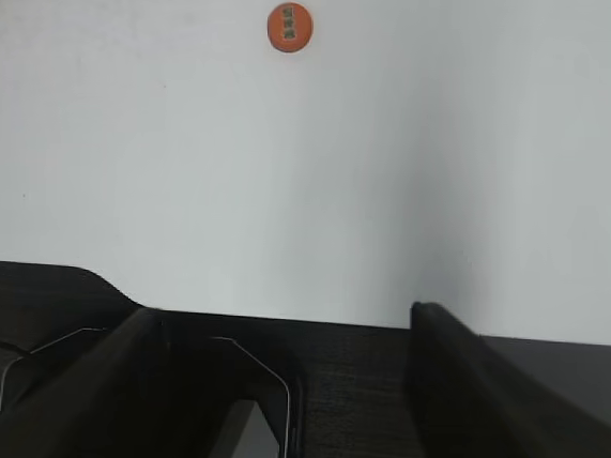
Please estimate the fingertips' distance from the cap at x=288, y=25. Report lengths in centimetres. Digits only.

26.8

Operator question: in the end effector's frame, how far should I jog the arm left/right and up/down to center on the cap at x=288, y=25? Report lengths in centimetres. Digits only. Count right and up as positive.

0.5, 5.7

